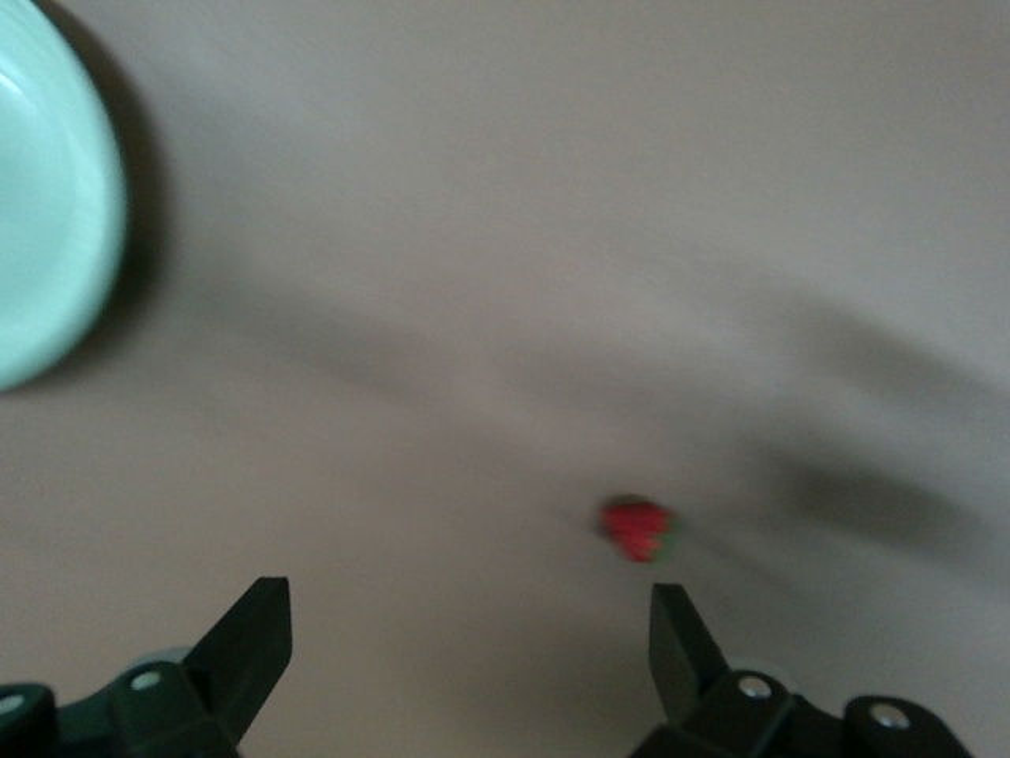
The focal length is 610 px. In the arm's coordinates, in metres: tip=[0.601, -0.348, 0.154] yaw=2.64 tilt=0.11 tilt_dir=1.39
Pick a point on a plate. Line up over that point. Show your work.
Plate: pixel (60, 169)
Going straight down, the gripper lands at: (479, 448)
Error right in the picture ≈ -0.187 m
Error up in the picture ≈ 0.138 m
Picture right, in the arm's axes = (cos(yaw), sin(yaw)) = (cos(2.64), sin(2.64)) = (-0.877, 0.481)
Picture up, in the arm's axes = (-sin(yaw), cos(yaw)) = (-0.481, -0.877)
Move = error right · picture right + error up · picture up = -0.187 · (-0.877, 0.481) + 0.138 · (-0.481, -0.877) = (0.098, -0.211) m
Goal = tip + move = (0.601, -0.348) + (0.098, -0.211) = (0.699, -0.559) m
Distance to move = √(0.098² + (-0.211)²) = 0.233 m
Lined up before the move (within 0.02 m)? 0.233 ≥ 0.02, so no
